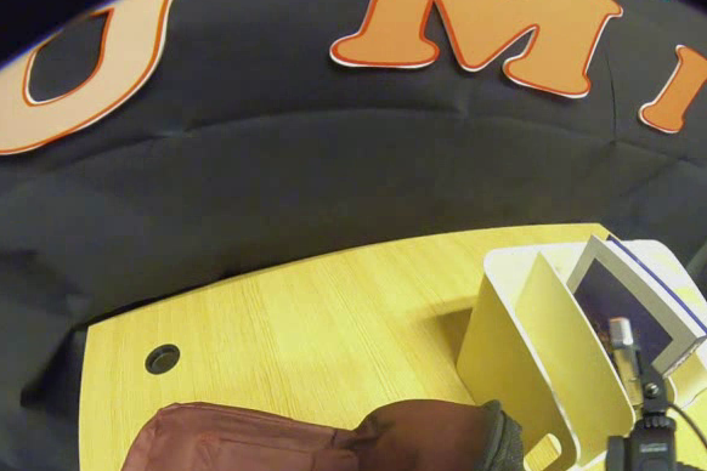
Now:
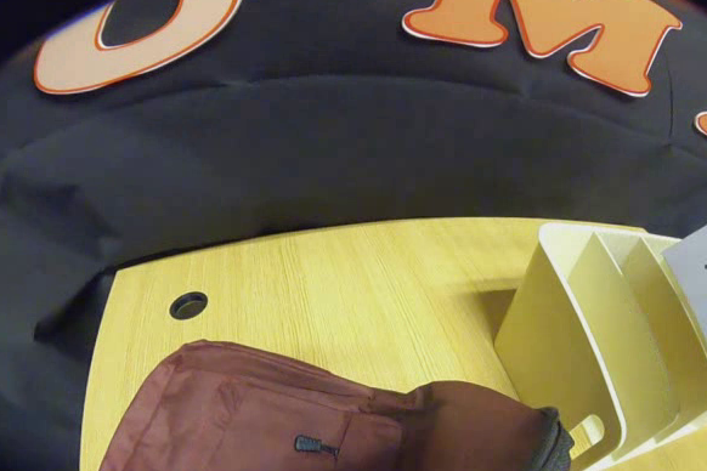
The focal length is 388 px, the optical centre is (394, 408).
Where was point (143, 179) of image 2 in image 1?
[100, 238]
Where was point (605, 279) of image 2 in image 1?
[552, 302]
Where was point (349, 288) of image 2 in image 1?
[311, 325]
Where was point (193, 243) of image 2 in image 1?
[158, 293]
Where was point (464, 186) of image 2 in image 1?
[412, 209]
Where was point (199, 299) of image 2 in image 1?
[171, 351]
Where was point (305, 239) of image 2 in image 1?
[264, 278]
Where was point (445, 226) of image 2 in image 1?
[399, 249]
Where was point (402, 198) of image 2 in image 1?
[353, 228]
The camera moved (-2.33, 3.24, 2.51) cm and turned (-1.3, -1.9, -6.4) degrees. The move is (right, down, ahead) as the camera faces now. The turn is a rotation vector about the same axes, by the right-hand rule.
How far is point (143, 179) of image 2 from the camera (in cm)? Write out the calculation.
Match in image 1: (100, 238)
Lens distortion: too large to triangulate
Depth: about 35.0 cm
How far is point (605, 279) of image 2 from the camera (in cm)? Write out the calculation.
Match in image 1: (552, 302)
Lens distortion: too large to triangulate
Depth: about 35.8 cm
